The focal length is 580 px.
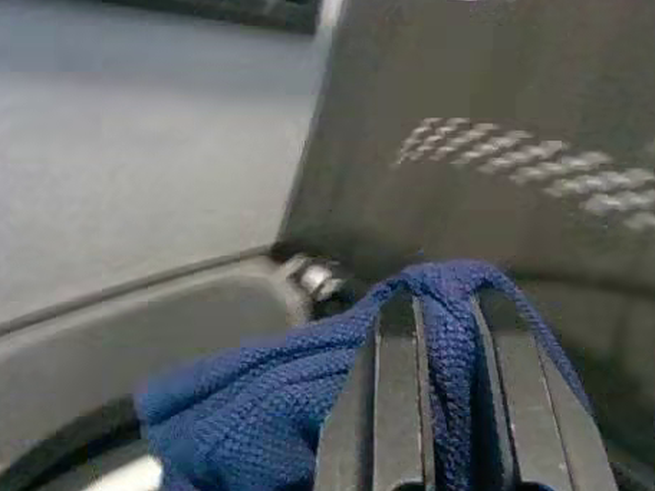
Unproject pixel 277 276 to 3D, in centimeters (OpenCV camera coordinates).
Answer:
(-3.5, 2.2, 43.2)

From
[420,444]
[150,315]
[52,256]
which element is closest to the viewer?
[420,444]

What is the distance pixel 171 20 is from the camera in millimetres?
489

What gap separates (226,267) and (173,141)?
6.49 inches

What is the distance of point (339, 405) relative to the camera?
7.7cm

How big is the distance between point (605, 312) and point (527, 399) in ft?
0.830

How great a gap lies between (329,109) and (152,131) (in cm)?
18.5

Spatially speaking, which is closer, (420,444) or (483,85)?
(420,444)

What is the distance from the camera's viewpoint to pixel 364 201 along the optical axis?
40.2 cm

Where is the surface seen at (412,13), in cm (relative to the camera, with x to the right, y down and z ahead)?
(5.5, -14.9, 36.6)

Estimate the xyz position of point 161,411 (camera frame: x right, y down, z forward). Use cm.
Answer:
(-3.4, 3.4, 12.6)

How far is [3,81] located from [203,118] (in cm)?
16.0

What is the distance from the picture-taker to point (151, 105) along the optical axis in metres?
0.510

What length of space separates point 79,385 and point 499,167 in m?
0.261

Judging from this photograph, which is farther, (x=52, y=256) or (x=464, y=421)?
(x=52, y=256)

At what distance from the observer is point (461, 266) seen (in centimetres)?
10.7

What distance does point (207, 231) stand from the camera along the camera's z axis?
0.602 metres

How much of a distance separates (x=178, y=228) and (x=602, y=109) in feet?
1.352

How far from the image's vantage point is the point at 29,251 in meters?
0.508

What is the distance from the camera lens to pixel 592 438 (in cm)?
6.9

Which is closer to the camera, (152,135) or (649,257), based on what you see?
(649,257)

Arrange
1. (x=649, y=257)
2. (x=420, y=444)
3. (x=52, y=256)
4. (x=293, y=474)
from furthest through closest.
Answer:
(x=52, y=256) > (x=649, y=257) > (x=293, y=474) > (x=420, y=444)

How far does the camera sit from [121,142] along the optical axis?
1.674 feet
